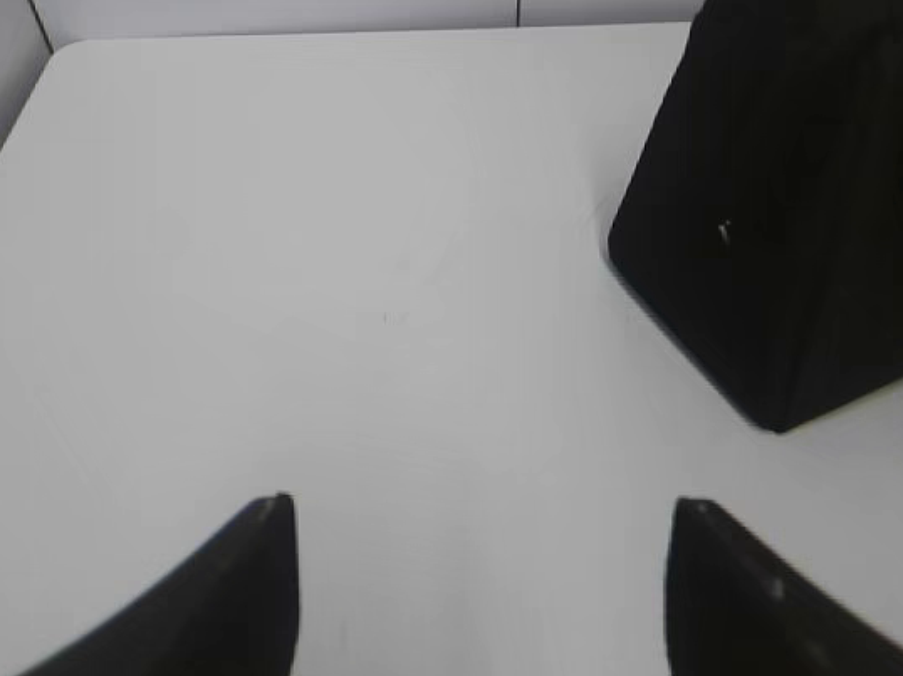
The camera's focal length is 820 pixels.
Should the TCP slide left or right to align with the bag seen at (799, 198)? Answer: I'd say right.
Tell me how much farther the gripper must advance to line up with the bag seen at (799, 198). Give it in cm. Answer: The bag seen at (799, 198): 27.0 centimetres.
